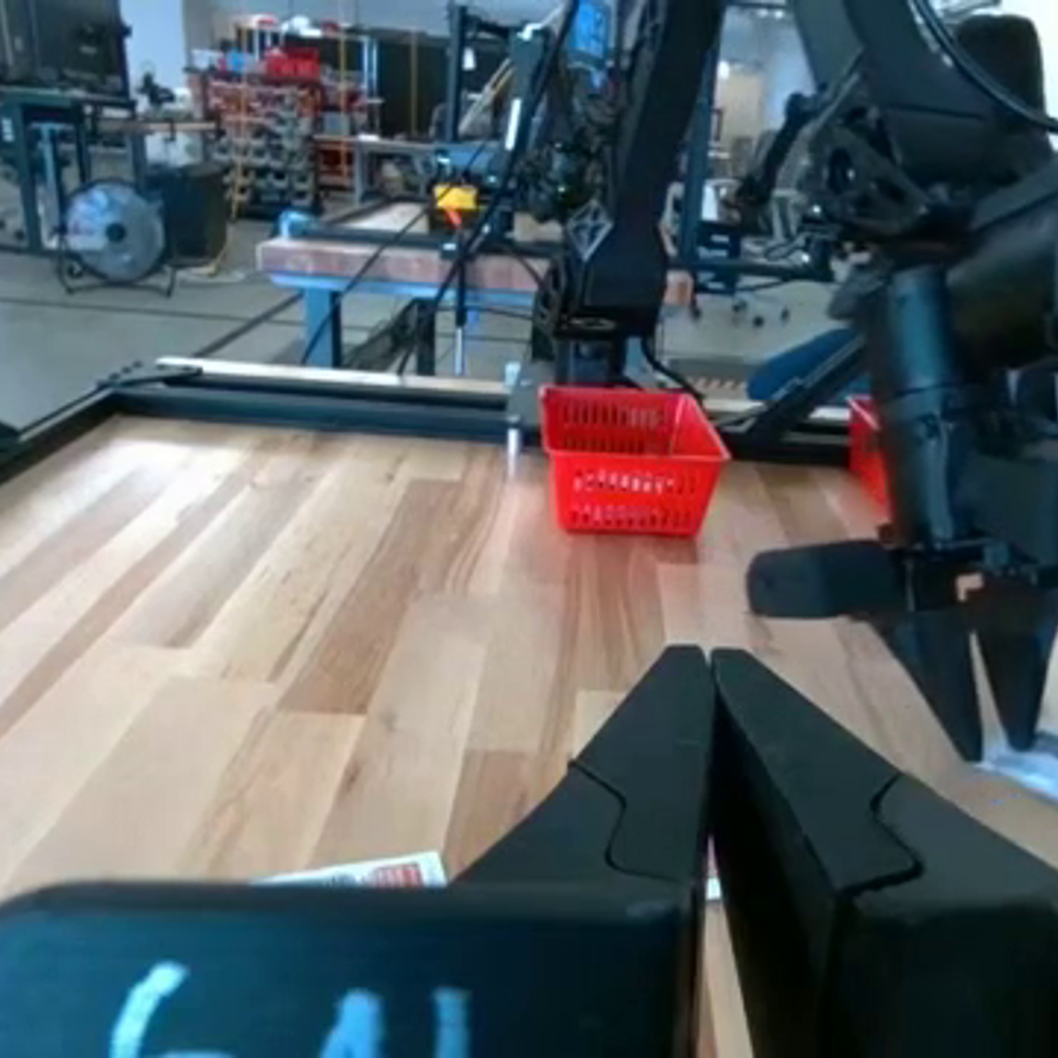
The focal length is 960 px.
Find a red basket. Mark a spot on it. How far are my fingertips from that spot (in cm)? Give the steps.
Where the fingertips would meet: pixel (720, 706), depth ≈ 11.0 cm
Red basket: pixel (621, 427), depth ≈ 71.7 cm
Ahead = object depth - fingertip depth = 71.7 - 11.0 = 60.7 cm
Right of the fingertips ≈ -1.8 cm
Down from the fingertips ≈ -10.4 cm
Total distance = √(ahead² + right² + down²) = √(60.7² + (-1.8)² + (-10.4)²) = 61.6 cm
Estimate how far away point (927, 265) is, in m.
0.36
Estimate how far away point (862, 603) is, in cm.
37.7
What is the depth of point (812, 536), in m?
0.64
